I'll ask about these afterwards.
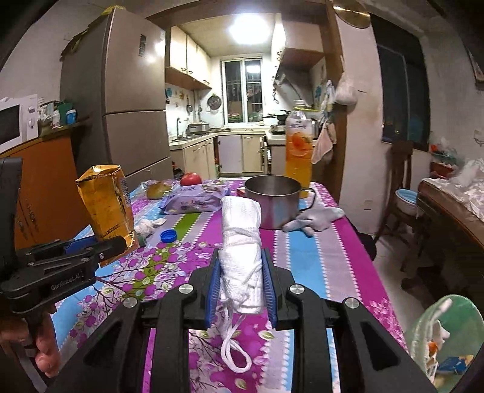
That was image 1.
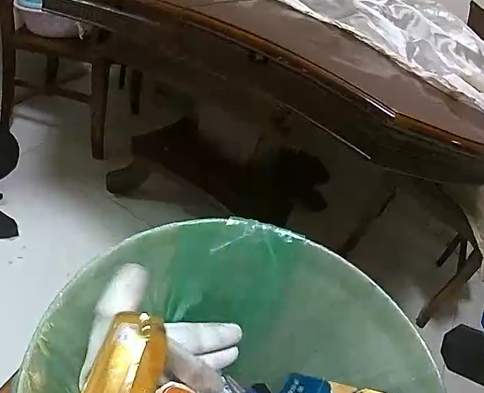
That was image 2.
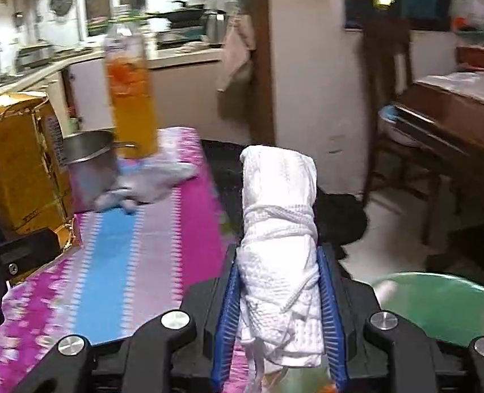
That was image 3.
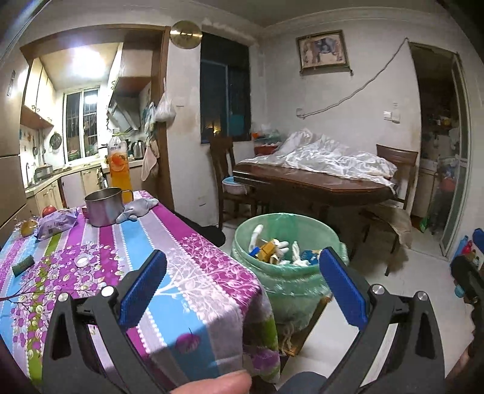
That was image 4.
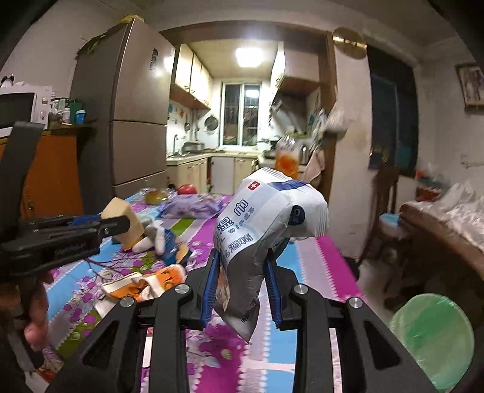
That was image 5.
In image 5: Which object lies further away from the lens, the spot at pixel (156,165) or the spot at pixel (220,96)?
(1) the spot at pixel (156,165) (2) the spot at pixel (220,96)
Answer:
(2)
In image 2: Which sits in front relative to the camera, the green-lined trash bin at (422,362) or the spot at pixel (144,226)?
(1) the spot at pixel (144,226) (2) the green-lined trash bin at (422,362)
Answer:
(2)
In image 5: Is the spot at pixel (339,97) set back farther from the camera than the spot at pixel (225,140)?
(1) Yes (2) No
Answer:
(2)
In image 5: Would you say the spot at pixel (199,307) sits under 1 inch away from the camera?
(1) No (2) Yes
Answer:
(1)
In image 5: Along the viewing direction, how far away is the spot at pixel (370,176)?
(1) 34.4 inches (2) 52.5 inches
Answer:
(2)
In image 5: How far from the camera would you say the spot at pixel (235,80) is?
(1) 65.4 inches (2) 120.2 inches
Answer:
(2)
